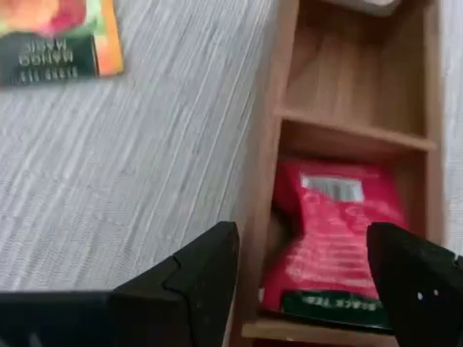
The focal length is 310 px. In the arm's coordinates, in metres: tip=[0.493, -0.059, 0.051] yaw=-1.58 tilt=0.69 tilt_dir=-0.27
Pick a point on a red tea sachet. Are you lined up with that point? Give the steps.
Red tea sachet: pixel (334, 240)
Going straight down, the gripper lands at: (287, 234)
Offset right in the image ≈ 0.017 m
Offset up in the image ≈ -0.002 m
Image right, in the arm's axes = (cos(yaw), sin(yaw)) = (cos(-1.58), sin(-1.58)) = (-0.009, -1.000)
Image up, in the arm's axes = (-sin(yaw), cos(yaw)) = (1.000, -0.009)
Move = offset right × image right + offset up × image up = 0.017 × (-0.009, -1.000) + (-0.002) × (1.000, -0.009) = (-0.002, -0.017) m
New position = tip + move = (0.493, -0.059) + (-0.002, -0.017) = (0.491, -0.076) m
Distance to move = √((-0.002)² + (-0.017)²) = 0.017 m
Lined up (within 0.02 m)? 0.017 < 0.02, so yes
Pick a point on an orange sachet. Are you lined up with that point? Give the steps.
Orange sachet: pixel (45, 39)
Going straight down, the gripper lands at: (287, 234)
Offset right in the image ≈ -0.118 m
Offset up in the image ≈ 0.094 m
Image right, in the arm's axes = (cos(yaw), sin(yaw)) = (cos(-1.58), sin(-1.58)) = (-0.009, -1.000)
Image up, in the arm's axes = (-sin(yaw), cos(yaw)) = (1.000, -0.009)
Move = offset right × image right + offset up × image up = -0.118 × (-0.009, -1.000) + 0.094 × (1.000, -0.009) = (0.095, 0.117) m
New position = tip + move = (0.493, -0.059) + (0.095, 0.117) = (0.588, 0.058) m
Distance to move = √(0.095² + 0.117²) = 0.151 m
Lined up (within 0.02 m)? 0.151 ≥ 0.02, so no
